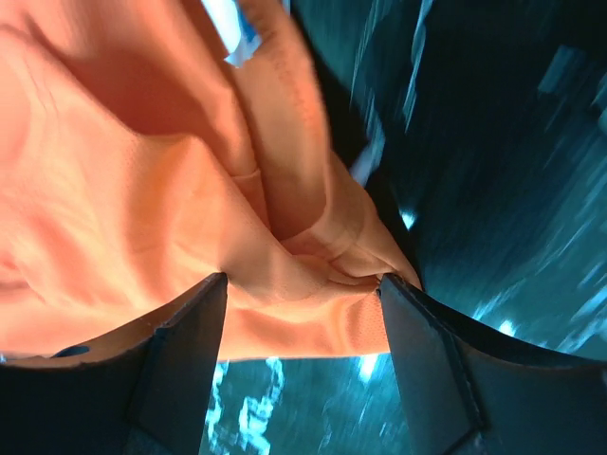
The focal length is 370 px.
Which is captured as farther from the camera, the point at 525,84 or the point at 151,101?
the point at 151,101

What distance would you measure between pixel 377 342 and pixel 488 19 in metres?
0.118

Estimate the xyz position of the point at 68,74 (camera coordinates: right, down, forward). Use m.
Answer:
(-0.084, -0.056, 0.130)

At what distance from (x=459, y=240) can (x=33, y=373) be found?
0.121 metres

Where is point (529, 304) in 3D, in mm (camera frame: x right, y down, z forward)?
(81, 27, 133)

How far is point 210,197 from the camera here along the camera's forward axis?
14.1 cm

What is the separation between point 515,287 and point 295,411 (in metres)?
0.172

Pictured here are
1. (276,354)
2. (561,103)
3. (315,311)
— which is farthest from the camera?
(276,354)

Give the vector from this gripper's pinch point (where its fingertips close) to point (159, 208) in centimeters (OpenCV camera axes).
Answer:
(-5.8, -2.9, 0.1)

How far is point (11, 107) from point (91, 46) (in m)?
0.058

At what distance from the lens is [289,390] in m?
0.231

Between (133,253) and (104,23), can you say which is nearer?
(104,23)

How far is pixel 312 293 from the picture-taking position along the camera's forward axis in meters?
0.143

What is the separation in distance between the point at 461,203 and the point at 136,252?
0.131m

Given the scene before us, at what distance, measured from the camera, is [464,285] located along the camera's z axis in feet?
0.456

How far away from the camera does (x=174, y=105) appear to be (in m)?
0.130

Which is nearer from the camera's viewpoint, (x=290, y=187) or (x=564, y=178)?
(x=564, y=178)

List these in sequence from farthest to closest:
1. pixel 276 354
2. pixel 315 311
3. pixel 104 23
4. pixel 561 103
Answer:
pixel 276 354 → pixel 315 311 → pixel 104 23 → pixel 561 103

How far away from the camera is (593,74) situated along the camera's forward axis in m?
0.090

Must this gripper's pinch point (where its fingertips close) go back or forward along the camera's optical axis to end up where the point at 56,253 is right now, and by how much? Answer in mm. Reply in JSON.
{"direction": "forward", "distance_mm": 40}

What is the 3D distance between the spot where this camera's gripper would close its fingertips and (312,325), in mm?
25

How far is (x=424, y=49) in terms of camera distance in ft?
0.328

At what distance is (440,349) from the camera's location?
85mm

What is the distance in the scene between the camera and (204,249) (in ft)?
0.503

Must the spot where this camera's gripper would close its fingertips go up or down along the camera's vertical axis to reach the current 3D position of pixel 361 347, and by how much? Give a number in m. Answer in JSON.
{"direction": "down", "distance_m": 0.030}

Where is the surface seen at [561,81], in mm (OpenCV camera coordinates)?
(64, -38, 93)

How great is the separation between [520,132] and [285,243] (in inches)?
3.31
